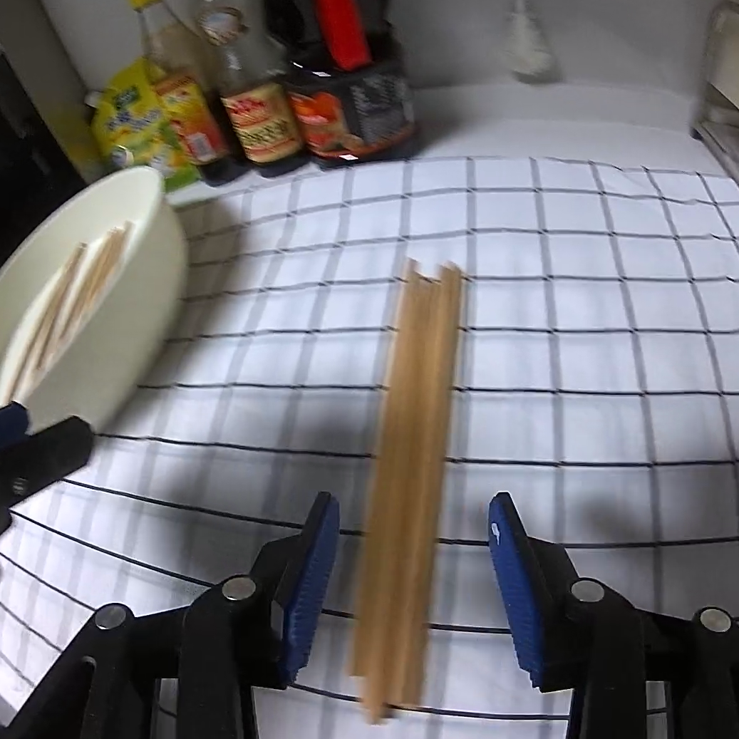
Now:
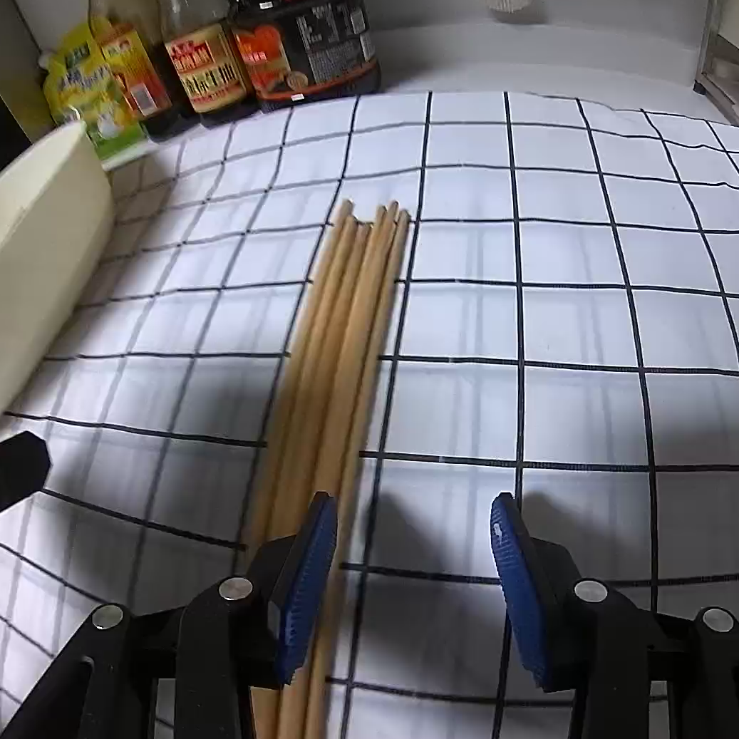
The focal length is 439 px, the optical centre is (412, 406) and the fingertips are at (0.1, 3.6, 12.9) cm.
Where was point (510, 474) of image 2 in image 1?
[552, 481]
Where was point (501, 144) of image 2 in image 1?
[532, 209]
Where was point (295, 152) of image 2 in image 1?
[359, 211]
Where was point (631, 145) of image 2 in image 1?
[636, 205]
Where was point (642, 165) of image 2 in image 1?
[645, 224]
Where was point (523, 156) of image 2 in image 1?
[551, 221]
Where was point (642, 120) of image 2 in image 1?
[645, 180]
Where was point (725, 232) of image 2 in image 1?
[710, 280]
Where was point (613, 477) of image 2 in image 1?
[627, 483]
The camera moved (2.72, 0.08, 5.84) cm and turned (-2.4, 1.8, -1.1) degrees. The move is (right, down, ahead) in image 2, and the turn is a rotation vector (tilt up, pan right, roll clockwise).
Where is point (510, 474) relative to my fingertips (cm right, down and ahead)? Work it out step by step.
In image 1: (552, 481)
Lens distortion: too large to triangulate
Depth by eye ≈ 14.1 cm
Right of the camera = (x - centre x) × depth / focal length = (510 - 412) × 14.1 / 439 = 3.1 cm
Down from the camera = (y - centre y) × depth / focal length = (474 - 406) × 14.1 / 439 = 2.2 cm
From the fingertips = (right, down, depth) - fingertips = (3.1, 2.2, 14.1) - (0.1, 3.6, 12.9) = (3.0, -1.4, 1.2) cm
Would the fingertips close on that exact spot? maybe
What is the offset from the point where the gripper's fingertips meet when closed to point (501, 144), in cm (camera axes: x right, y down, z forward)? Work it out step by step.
In image 1: (532, 209)
Lens distortion: too large to triangulate
Depth by eye ≈ 20.5 cm
Right of the camera ≈ 4.8 cm
Down from the camera ≈ -14.3 cm
From the fingertips = (right, down, depth) - fingertips = (4.8, -14.3, 20.5) - (0.1, 3.6, 12.9) = (4.7, -17.9, 7.6) cm
Would the fingertips close on that exact spot? no
